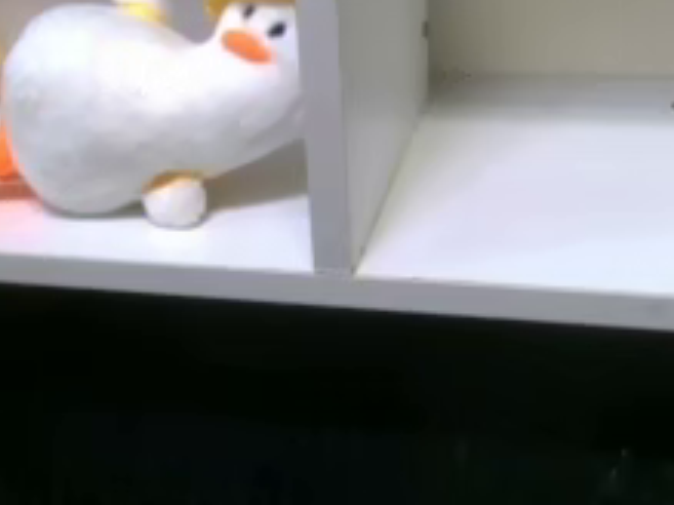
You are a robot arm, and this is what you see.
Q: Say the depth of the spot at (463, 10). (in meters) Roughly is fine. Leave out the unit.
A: 0.47
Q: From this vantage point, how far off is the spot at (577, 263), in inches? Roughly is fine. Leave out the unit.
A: 13
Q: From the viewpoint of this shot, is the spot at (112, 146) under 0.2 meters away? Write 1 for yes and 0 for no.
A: 0
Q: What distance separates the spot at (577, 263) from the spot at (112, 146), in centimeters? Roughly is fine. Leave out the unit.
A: 16
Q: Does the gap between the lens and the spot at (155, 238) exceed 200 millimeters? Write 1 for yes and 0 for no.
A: 1
